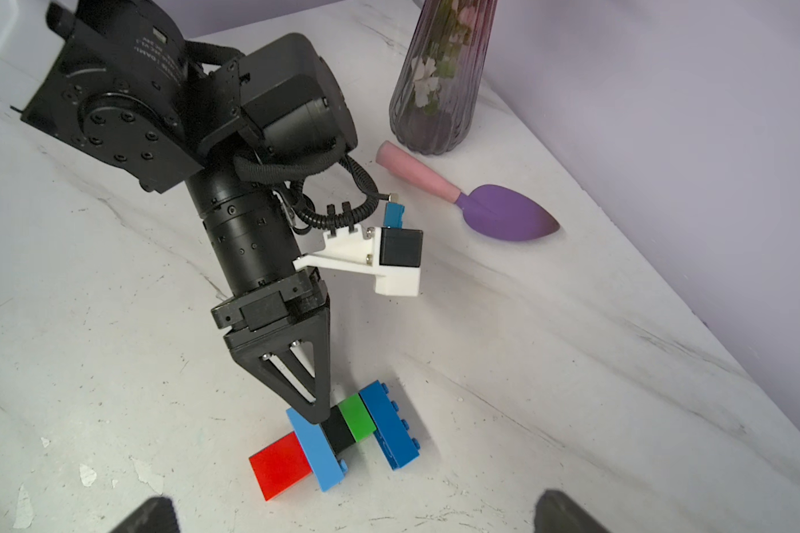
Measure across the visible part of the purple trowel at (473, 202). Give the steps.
Real size ≈ 19.8 cm
Edge pixels: (385, 168), (551, 233)
Apparent size = √((551 − 385)² + (233 − 168)²) = 178 px
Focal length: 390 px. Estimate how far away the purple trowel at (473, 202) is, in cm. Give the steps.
Depth = focal length × real size ÷ apparent size = 390 × 19.8 ÷ 178 = 43.4 cm
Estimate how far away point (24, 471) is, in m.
0.308
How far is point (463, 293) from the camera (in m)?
0.401
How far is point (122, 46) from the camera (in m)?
0.181
